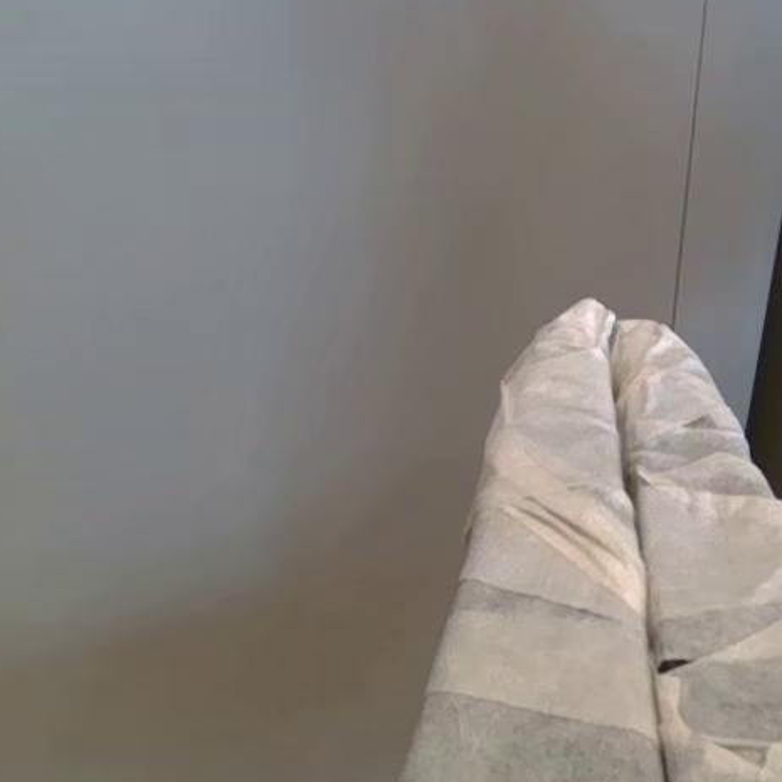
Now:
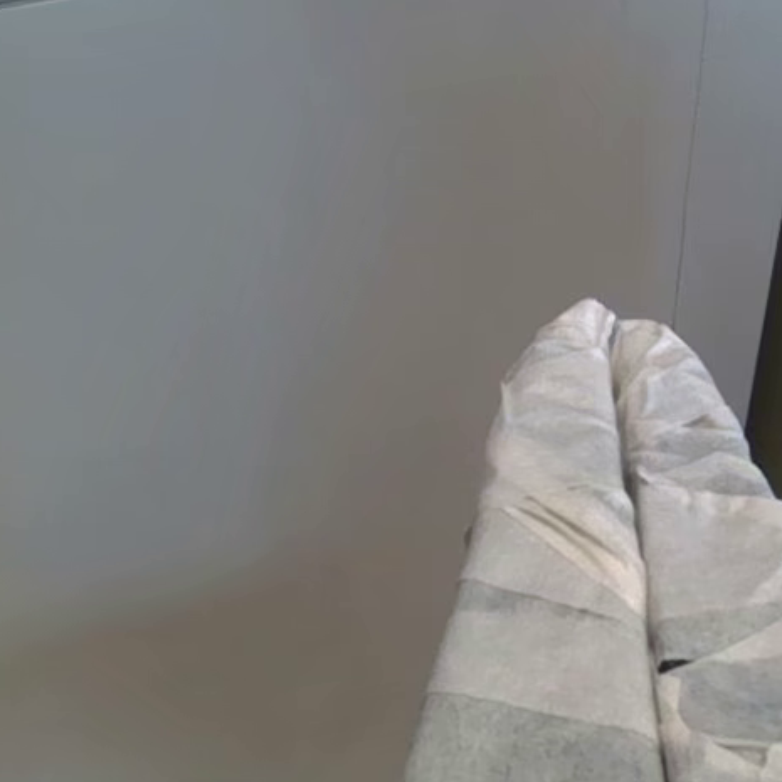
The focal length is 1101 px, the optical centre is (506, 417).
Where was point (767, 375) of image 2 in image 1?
out of view
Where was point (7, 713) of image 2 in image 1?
out of view
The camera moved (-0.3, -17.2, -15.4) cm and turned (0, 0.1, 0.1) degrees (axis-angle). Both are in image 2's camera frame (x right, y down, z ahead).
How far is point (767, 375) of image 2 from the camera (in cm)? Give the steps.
Same point in image 1: out of view, so can't triangulate
Estimated depth ≈ 69.1 cm
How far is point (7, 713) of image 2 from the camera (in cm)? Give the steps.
Same point in image 1: out of view, so can't triangulate
Estimated depth ≈ 52.5 cm
